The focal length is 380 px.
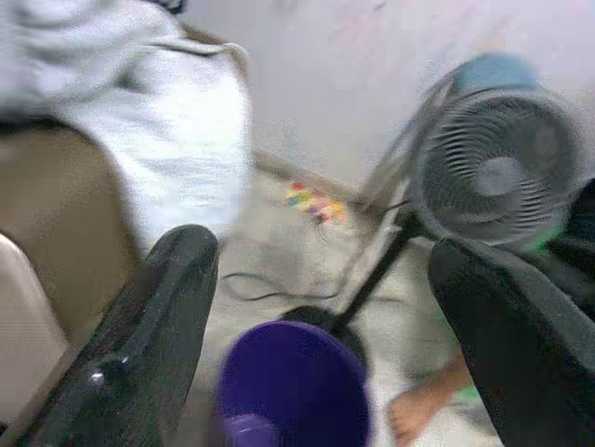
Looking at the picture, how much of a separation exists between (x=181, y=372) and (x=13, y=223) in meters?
0.12

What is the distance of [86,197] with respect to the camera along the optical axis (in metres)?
0.18

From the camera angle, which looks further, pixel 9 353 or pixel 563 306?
pixel 9 353

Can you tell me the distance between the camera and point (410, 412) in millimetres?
987

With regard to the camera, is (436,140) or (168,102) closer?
(168,102)

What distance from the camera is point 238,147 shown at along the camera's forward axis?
0.957 ft

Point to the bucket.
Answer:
(293, 386)

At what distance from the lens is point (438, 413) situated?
1083 mm

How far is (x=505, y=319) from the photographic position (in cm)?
7.2

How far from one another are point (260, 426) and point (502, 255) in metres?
0.90

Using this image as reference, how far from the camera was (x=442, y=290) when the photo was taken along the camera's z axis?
98 mm

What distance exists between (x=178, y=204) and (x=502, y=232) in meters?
0.57

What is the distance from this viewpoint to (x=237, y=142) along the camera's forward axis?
29.1 centimetres

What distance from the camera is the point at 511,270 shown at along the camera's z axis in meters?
0.08

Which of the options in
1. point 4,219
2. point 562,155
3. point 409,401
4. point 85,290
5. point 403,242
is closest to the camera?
point 4,219

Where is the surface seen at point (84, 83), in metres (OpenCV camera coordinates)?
(-0.117, -0.075, 0.201)

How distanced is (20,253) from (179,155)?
0.352ft

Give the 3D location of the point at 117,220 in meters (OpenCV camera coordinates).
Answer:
(-0.099, -0.002, 0.201)
